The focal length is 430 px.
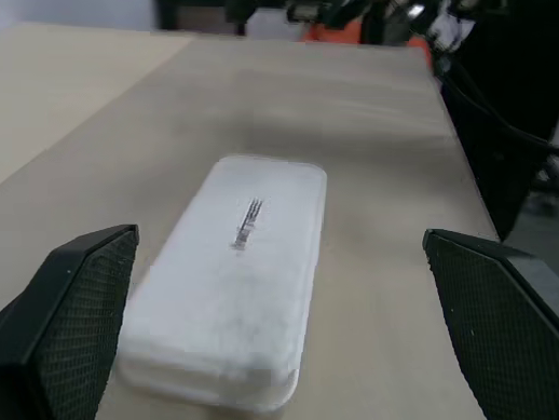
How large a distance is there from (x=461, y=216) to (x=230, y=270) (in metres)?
0.198

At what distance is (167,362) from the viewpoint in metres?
0.181

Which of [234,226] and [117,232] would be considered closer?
[117,232]

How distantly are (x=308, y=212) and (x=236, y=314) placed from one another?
0.095 metres

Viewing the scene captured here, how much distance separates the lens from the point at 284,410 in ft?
0.623

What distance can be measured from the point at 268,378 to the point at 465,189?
10.25 inches

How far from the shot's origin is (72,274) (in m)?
0.067

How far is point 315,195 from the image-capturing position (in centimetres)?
28.7

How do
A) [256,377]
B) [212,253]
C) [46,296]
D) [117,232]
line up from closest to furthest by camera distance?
[46,296] < [117,232] < [256,377] < [212,253]

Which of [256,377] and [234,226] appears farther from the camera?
[234,226]

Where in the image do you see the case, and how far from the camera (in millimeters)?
(227, 279), 216 millimeters

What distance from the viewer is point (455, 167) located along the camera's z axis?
1.294 feet

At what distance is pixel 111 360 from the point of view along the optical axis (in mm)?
81

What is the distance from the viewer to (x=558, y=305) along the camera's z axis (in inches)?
2.60

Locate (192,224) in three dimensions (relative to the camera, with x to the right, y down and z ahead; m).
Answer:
(-0.053, 0.008, 0.256)

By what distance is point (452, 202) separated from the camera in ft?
1.136

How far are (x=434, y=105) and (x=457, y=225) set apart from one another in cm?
25.5

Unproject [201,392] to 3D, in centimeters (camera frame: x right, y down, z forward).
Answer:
(-3.5, 8.1, 18.5)
